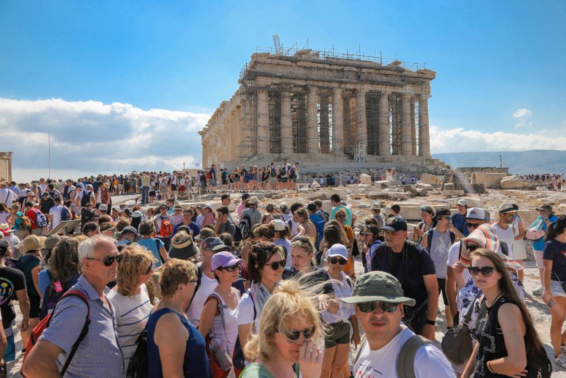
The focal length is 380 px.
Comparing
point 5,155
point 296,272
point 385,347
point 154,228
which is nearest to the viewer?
point 385,347

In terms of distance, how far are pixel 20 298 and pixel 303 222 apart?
4076 millimetres

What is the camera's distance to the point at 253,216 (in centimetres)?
739

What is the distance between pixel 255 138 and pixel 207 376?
32.4 metres

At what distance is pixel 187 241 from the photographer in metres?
4.88

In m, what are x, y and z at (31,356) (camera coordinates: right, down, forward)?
(-1.44, 0.96, 2.20)

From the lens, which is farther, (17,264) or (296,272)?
(17,264)

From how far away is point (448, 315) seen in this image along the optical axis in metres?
4.97

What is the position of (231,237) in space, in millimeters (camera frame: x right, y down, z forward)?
(-731, 698, 5477)

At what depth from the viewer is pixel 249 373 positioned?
1.78m

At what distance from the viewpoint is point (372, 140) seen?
43062 millimetres

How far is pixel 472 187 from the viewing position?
770 inches

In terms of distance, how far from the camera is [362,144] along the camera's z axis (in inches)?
1476

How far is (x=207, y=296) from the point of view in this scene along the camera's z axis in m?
3.46

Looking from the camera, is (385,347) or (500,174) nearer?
(385,347)

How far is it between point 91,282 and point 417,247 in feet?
9.66

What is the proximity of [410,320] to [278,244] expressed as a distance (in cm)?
192

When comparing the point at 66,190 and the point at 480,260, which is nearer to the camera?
the point at 480,260

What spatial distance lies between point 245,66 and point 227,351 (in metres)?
34.9

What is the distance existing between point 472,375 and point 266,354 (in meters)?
1.59

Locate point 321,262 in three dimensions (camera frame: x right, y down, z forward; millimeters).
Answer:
(571, 1089, 5688)

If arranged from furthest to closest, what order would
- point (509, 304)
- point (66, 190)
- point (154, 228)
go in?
1. point (66, 190)
2. point (154, 228)
3. point (509, 304)

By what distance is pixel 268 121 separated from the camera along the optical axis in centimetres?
3459
